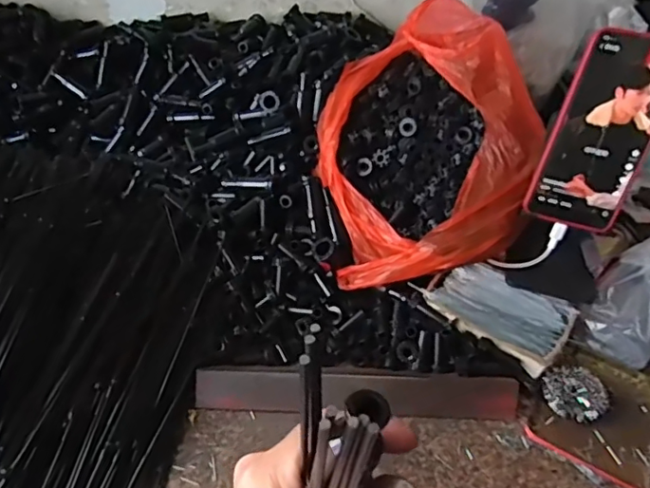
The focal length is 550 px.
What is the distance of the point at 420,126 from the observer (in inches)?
24.72

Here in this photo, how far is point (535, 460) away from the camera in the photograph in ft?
1.601

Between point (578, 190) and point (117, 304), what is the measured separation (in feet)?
1.434

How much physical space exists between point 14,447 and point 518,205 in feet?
1.639

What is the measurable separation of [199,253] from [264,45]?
35.5 cm

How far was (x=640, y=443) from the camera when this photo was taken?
1.674ft

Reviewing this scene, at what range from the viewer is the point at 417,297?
55.9 centimetres

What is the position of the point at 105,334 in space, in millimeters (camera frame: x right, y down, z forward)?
(-198, 82, 464)

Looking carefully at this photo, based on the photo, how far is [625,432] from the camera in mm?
518

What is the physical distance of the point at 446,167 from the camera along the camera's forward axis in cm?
61.1

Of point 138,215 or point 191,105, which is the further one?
point 191,105

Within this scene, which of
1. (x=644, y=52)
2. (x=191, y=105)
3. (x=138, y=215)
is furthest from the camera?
(x=191, y=105)

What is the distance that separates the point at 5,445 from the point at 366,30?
0.657 metres

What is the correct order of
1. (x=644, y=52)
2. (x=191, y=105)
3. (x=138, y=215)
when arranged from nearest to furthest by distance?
1. (x=644, y=52)
2. (x=138, y=215)
3. (x=191, y=105)

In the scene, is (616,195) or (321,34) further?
(321,34)

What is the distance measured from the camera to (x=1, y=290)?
0.426 m

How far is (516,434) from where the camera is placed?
0.503m

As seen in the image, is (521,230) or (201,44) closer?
(521,230)

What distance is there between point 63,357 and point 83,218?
13.7 centimetres

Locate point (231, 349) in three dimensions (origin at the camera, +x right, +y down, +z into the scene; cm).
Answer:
(-9.1, 10.2, 50.9)

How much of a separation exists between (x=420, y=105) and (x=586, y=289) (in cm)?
25.4

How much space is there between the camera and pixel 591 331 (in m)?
0.577

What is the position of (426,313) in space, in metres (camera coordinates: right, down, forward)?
(0.096, 0.070, 0.551)
